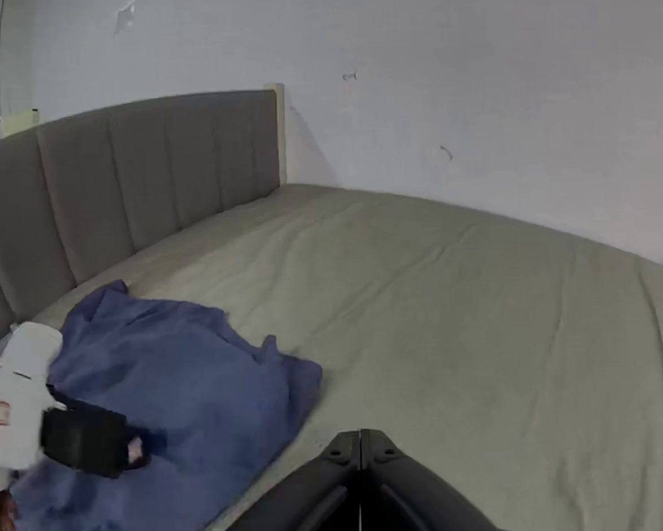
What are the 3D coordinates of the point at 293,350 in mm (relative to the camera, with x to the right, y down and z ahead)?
(-48, 105, 390)

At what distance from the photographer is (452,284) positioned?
0.524m

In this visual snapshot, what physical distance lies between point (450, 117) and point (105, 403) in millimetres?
1037

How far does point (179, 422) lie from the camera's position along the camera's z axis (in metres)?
0.289

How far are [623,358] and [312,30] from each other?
4.015ft

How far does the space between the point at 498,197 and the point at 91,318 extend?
1062mm

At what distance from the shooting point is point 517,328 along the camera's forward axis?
41.4cm

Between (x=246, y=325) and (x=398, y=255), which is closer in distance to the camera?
(x=246, y=325)

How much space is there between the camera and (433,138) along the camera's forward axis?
918 millimetres

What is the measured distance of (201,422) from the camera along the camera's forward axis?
0.291 m

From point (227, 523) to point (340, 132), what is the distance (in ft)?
3.585

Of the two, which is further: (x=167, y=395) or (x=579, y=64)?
(x=579, y=64)

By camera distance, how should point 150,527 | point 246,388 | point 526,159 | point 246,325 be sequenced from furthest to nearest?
1. point 526,159
2. point 246,325
3. point 246,388
4. point 150,527

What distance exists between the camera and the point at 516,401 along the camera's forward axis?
0.299 metres

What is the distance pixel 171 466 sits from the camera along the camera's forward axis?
24.2 centimetres

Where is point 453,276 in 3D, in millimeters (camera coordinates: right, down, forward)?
(219, 17, 548)

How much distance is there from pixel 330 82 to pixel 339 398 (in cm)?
101.3

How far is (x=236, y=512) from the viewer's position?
209 millimetres

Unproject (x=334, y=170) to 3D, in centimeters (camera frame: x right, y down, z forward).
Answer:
(0.6, -34.1, 112.8)

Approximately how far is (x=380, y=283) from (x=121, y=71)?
76.69 inches

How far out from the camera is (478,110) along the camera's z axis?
81.6 centimetres

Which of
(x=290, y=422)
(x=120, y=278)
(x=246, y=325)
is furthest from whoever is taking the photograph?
(x=120, y=278)
